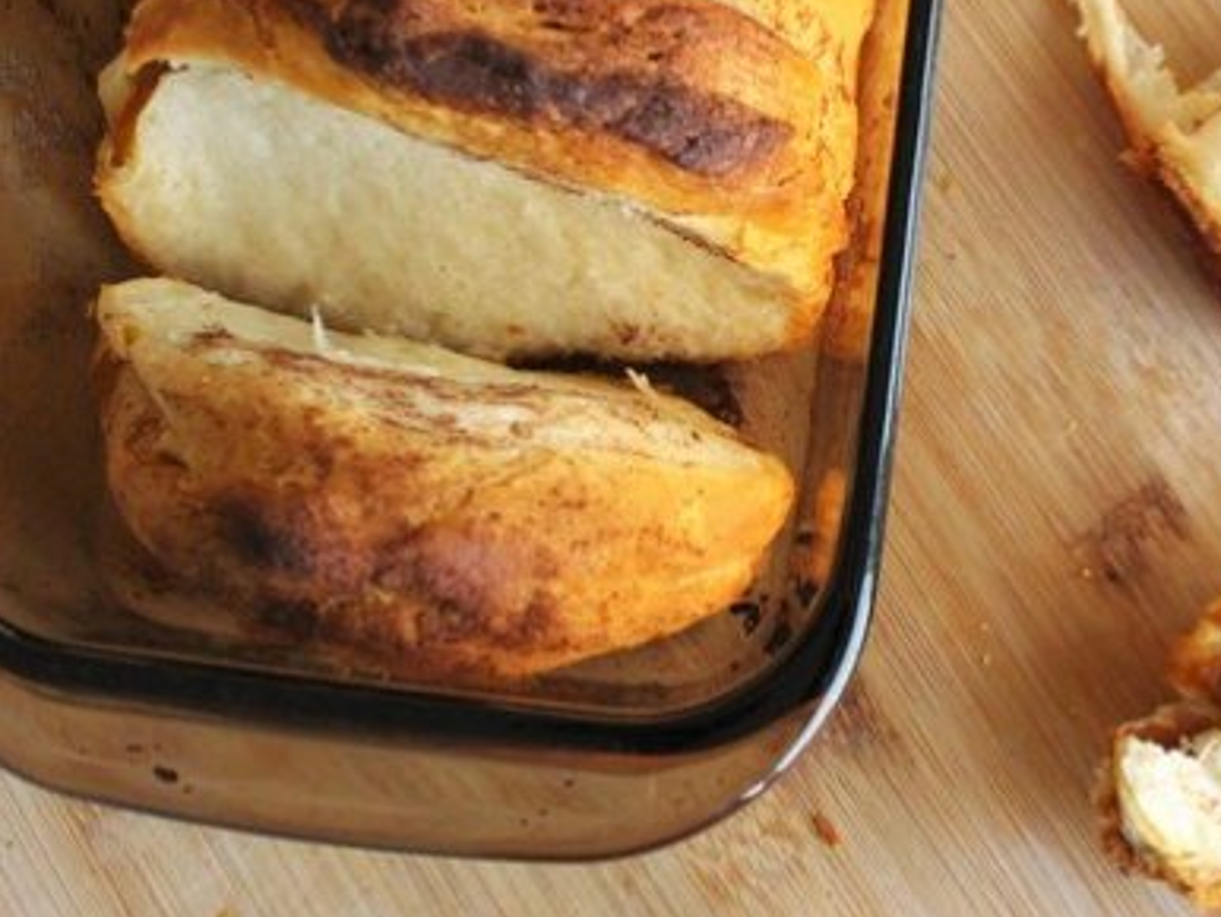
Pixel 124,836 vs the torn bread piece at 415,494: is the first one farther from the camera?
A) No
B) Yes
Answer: B
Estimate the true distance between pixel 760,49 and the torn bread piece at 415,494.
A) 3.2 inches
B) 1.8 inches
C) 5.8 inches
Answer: A
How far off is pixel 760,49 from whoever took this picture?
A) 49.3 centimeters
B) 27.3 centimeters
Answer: A
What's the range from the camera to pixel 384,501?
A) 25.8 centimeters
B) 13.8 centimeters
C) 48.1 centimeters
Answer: C
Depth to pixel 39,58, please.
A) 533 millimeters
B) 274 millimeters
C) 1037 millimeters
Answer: A
